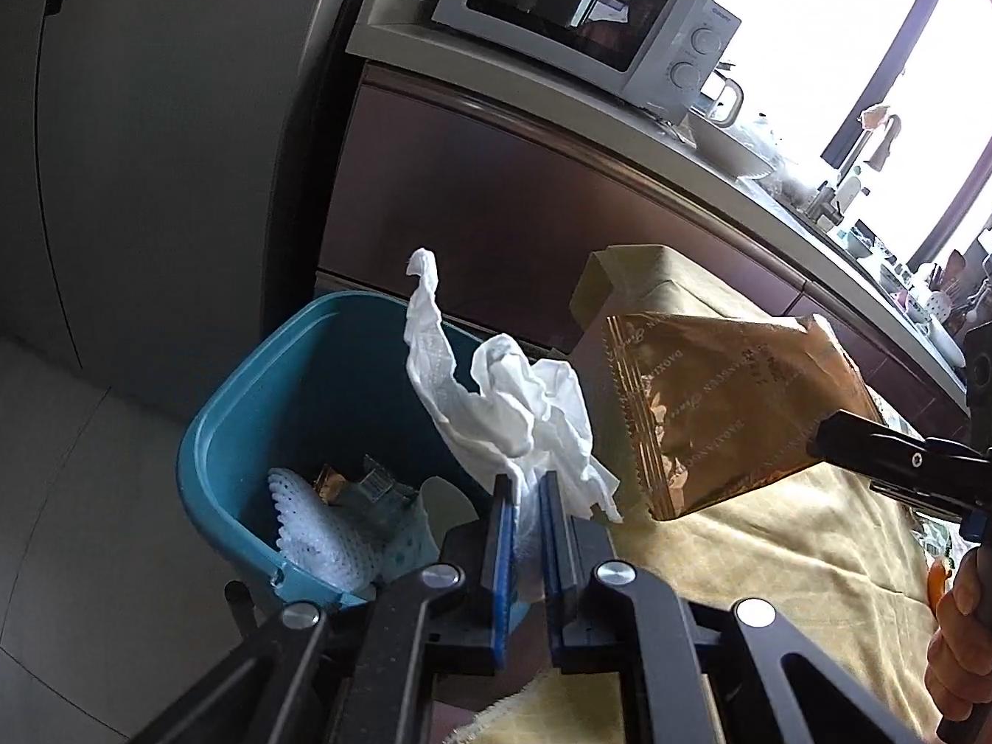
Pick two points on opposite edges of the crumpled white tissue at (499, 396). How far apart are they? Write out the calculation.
Actual size ≈ 4.4 cm
Endpoints: (440, 435), (557, 360)
Apparent size = √((557 − 440)² + (435 − 360)²) = 139 px
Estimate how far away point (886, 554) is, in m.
0.258
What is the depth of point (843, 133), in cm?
97.9
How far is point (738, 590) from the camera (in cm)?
17.9
